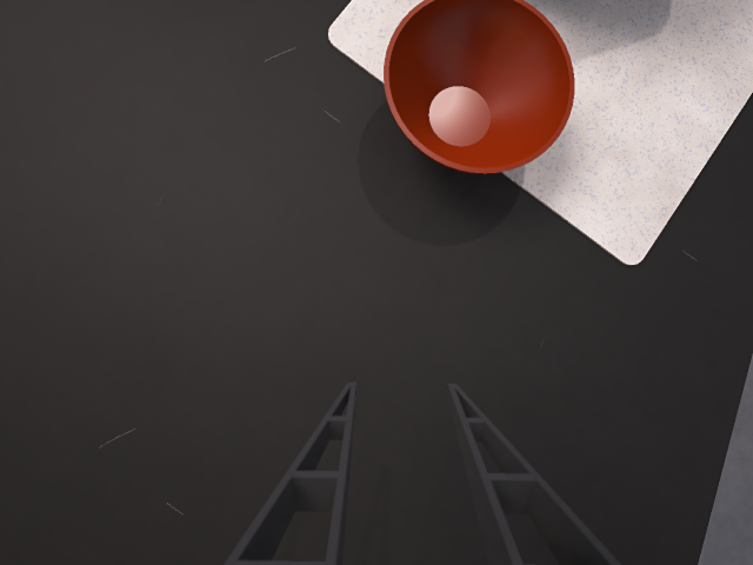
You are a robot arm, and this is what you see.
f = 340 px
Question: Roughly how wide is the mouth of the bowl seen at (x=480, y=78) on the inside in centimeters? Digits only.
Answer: 9.2

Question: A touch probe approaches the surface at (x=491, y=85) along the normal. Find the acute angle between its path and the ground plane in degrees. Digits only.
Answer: 48

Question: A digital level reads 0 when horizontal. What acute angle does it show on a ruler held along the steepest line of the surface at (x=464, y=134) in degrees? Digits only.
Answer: 0

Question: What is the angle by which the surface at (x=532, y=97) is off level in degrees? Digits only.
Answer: 49

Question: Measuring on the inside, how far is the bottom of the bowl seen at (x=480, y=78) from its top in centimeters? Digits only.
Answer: 3.4

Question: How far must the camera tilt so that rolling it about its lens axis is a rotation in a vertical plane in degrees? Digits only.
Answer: 85

